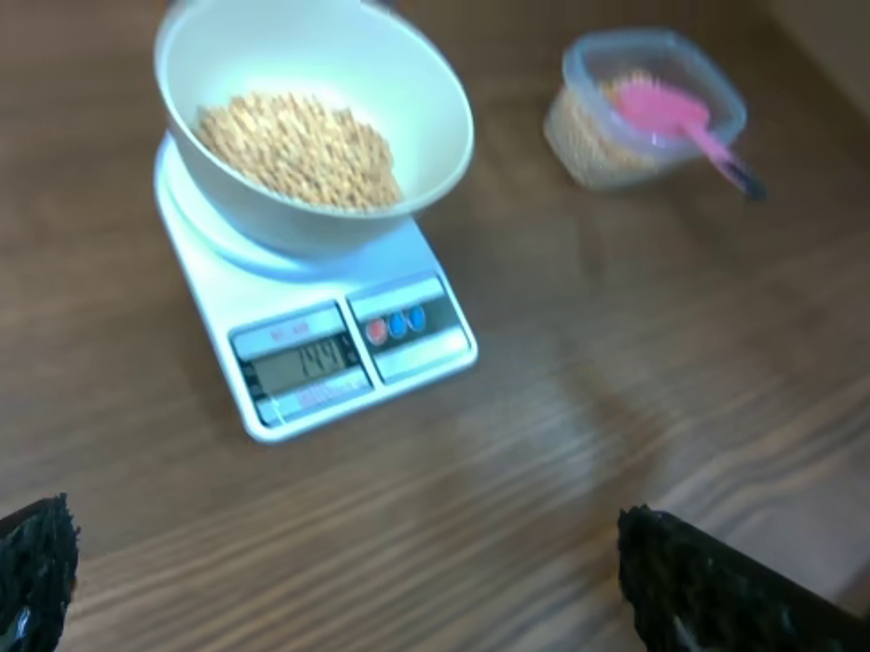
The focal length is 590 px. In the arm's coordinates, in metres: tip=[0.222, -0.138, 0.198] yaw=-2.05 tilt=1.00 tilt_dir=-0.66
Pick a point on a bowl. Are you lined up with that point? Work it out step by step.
Bowl: pixel (327, 225)
Going straight down, the gripper lands at: (238, 615)
Offset right in the picture ≈ 0.015 m
Offset up in the picture ≈ 0.160 m
Picture right, in the arm's axes = (cos(yaw), sin(yaw)) = (cos(-2.05), sin(-2.05)) = (-0.461, -0.887)
Picture up, in the arm's axes = (-sin(yaw), cos(yaw)) = (0.887, -0.461)
Move = offset right · picture right + offset up · picture up = 0.015 · (-0.461, -0.887) + 0.160 · (0.887, -0.461) = (0.135, -0.087) m
Target = tip + move = (0.222, -0.138) + (0.135, -0.087) = (0.357, -0.225) m
Length of the move = √(0.135² + (-0.087)²) = 0.161 m
Lined up (within 0.02 m)? 0.161 ≥ 0.02, so no
